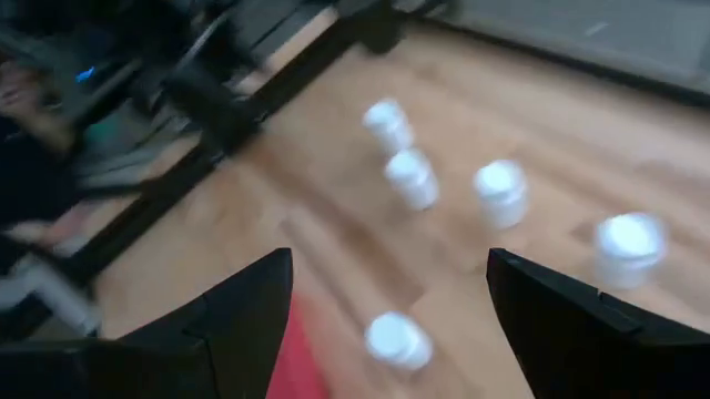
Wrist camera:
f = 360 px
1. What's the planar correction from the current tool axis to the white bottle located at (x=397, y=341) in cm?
1.9 cm right, 16.0 cm down
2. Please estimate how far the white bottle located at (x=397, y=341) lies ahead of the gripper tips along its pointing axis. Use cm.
Around 14.3 cm
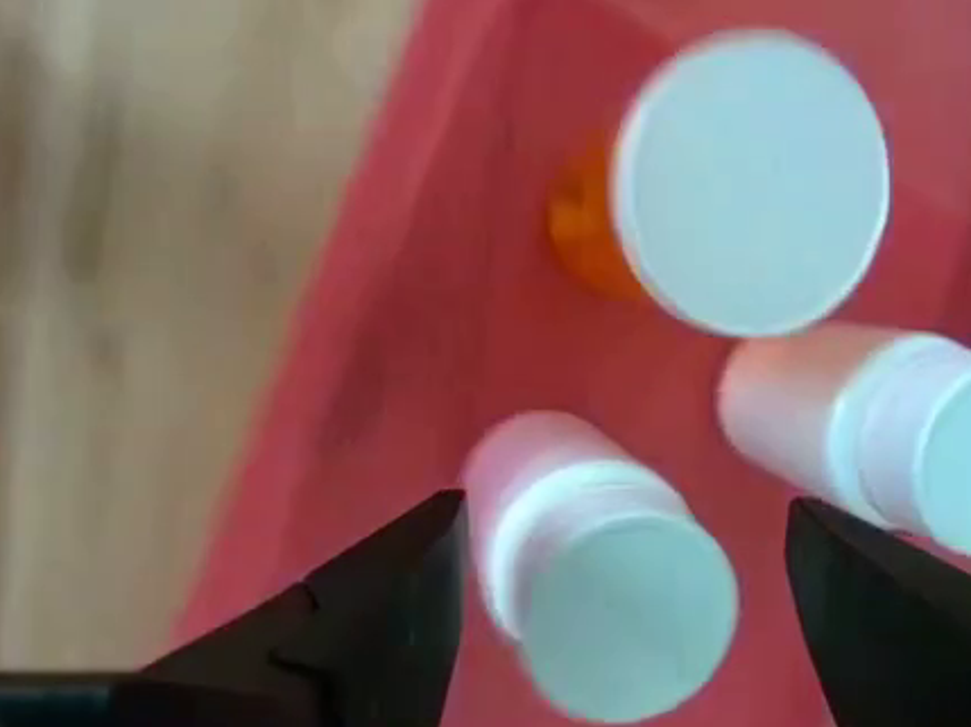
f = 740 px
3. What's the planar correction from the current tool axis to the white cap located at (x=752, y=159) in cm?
1.7 cm right, 5.3 cm up
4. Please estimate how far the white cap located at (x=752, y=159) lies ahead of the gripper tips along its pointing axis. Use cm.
Around 2.2 cm
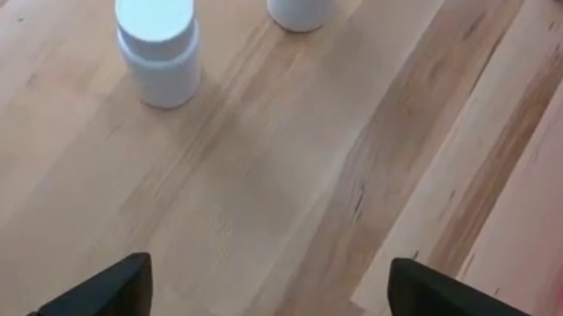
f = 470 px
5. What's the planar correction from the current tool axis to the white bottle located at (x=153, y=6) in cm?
4.7 cm left, 6.6 cm up
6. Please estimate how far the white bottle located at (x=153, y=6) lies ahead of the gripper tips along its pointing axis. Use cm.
Around 12.9 cm
